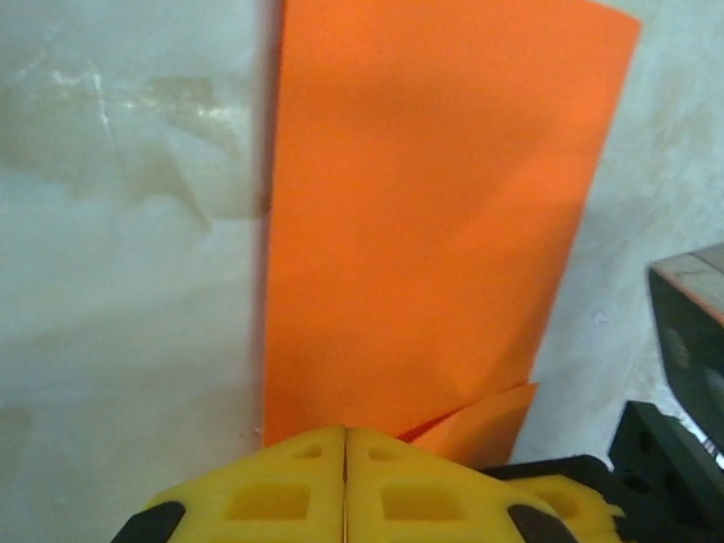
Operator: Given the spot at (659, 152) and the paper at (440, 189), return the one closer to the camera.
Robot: the paper at (440, 189)
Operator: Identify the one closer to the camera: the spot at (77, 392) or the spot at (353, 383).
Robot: the spot at (77, 392)
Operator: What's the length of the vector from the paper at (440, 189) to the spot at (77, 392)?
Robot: 0.075 meters
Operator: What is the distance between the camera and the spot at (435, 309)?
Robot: 0.116 meters
